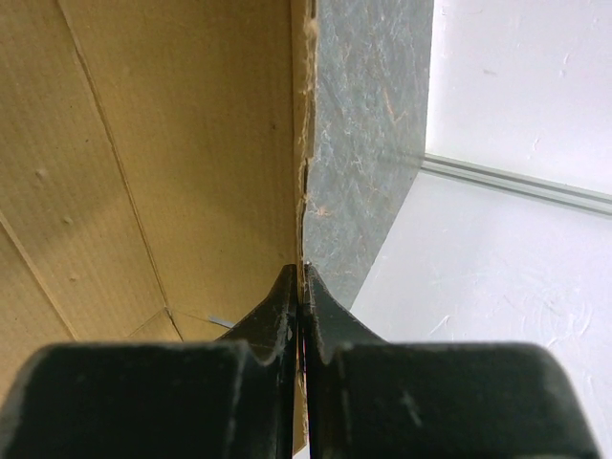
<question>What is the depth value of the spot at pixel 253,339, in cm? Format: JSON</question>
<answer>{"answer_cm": 8.0}</answer>
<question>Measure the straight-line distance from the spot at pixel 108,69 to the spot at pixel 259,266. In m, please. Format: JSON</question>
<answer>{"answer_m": 0.101}</answer>
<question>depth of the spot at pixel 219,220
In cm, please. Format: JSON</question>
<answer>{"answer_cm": 16.7}</answer>
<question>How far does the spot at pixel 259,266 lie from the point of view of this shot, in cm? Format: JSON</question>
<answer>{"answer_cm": 17.1}</answer>
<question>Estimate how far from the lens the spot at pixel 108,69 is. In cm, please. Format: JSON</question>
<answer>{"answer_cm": 14.5}</answer>
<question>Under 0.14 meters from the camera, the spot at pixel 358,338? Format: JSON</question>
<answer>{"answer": true}</answer>
